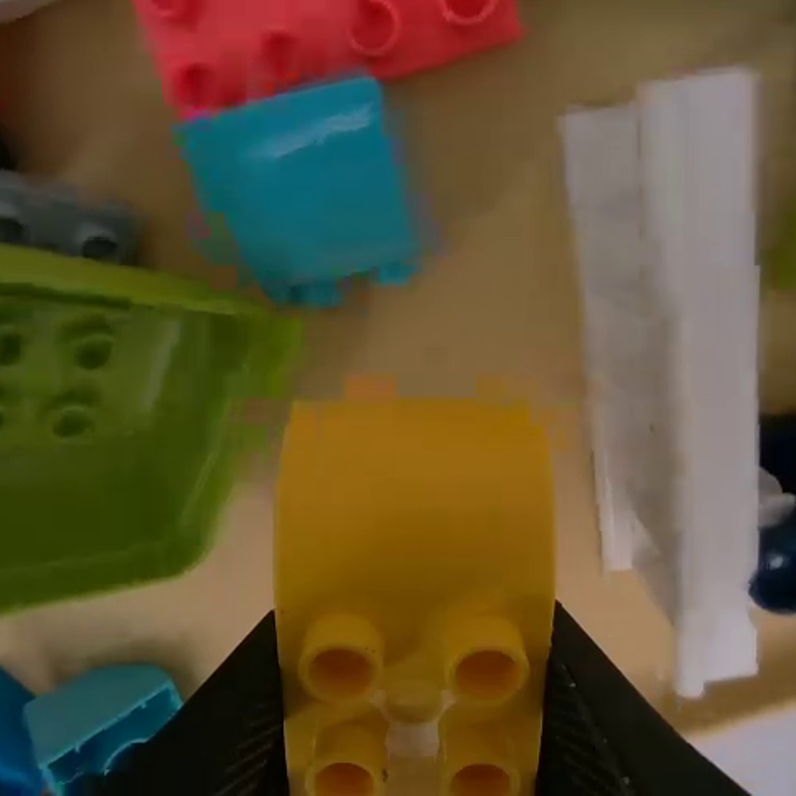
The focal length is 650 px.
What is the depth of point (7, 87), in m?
0.13
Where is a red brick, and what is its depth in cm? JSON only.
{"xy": [322, 50], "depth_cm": 10.9}
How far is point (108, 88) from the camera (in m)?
0.13
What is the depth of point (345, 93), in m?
0.10
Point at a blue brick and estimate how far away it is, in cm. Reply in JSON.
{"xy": [300, 184], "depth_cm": 10.3}
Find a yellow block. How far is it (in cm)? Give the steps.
Location: (413, 516)
Edge pixels: (276, 595), (553, 595)
Size in the image = 553 - 276 = 277 px
Real size ≈ 3.2 cm
Depth = focal length * real size / size in the image = 650 * 3.2 / 277 = 7.5 cm
